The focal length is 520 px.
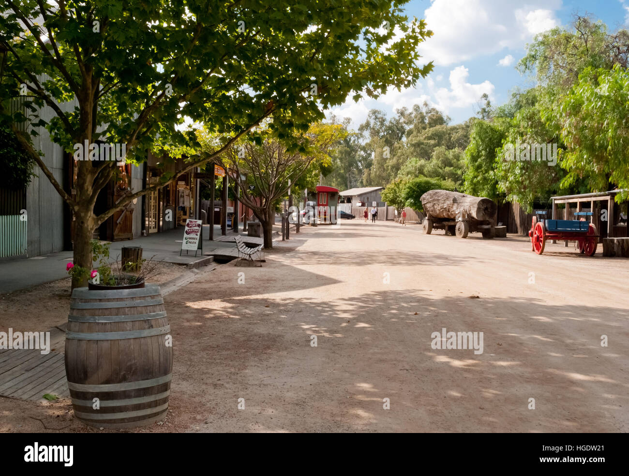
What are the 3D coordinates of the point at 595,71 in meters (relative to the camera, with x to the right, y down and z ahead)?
(11.45, -6.79, 21.06)

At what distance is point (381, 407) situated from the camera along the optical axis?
4160mm

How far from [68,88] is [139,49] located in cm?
384

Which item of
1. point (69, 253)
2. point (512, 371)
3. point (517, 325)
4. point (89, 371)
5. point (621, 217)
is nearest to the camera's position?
point (89, 371)

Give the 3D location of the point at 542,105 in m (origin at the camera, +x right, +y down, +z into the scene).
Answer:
(11.76, -6.86, 26.62)

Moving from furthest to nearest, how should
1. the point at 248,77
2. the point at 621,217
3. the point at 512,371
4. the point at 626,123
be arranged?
the point at 621,217, the point at 626,123, the point at 248,77, the point at 512,371

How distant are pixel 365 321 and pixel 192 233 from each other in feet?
28.5

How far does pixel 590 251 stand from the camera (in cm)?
1850

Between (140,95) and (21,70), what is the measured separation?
75.5 inches

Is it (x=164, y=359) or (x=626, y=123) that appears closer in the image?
(x=164, y=359)

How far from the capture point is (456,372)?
5145 mm

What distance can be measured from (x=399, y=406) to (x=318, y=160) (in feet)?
67.4

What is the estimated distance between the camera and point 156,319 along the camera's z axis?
12.2 ft

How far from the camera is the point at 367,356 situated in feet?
18.6

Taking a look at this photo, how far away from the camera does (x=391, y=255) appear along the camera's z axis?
57.4 feet

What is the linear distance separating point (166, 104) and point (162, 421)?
16.2ft

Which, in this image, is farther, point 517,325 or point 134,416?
point 517,325

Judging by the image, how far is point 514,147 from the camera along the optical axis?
91.6 ft

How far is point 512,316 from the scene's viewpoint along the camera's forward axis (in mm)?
7617

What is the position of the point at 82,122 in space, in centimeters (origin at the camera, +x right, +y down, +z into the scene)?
(-346, -173, 768)

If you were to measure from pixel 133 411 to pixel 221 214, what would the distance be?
2290 centimetres

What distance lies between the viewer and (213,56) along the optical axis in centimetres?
697
